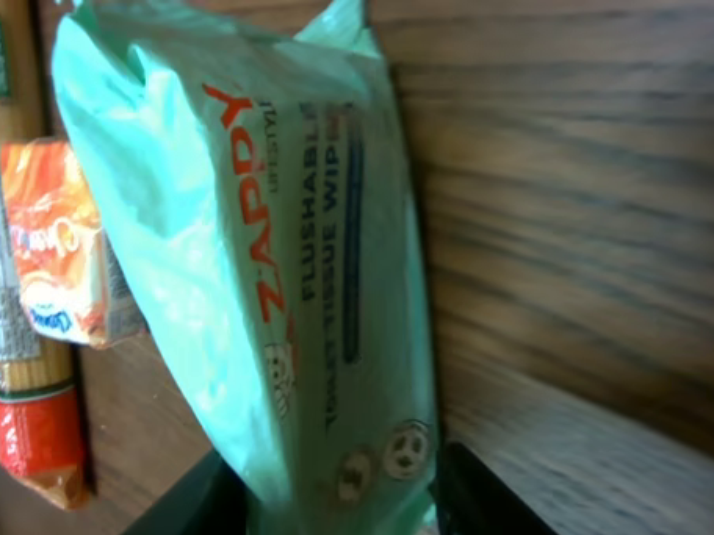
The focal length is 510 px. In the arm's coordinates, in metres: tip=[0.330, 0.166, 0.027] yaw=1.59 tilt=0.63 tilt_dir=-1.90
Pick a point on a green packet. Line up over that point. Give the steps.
Green packet: at (232, 124)
Where the gripper would land: (346, 466)
Error right in the image ≈ -0.007 m
Error up in the image ≈ 0.061 m
Image right, in the arm's axes = (cos(yaw), sin(yaw)) = (cos(1.59), sin(1.59)) = (-0.019, 1.000)
Image up, in the arm's axes = (-sin(yaw), cos(yaw)) = (-1.000, -0.019)
Move = error right × image right + error up × image up = -0.007 × (-0.019, 1.000) + 0.061 × (-1.000, -0.019) = (-0.061, -0.008) m
Goal = tip + move = (0.330, 0.166) + (-0.061, -0.008) = (0.269, 0.158) m
Distance to move = √((-0.061)² + (-0.008)²) = 0.062 m
Lined up before the move (within 0.02 m)? 0.062 ≥ 0.02, so no
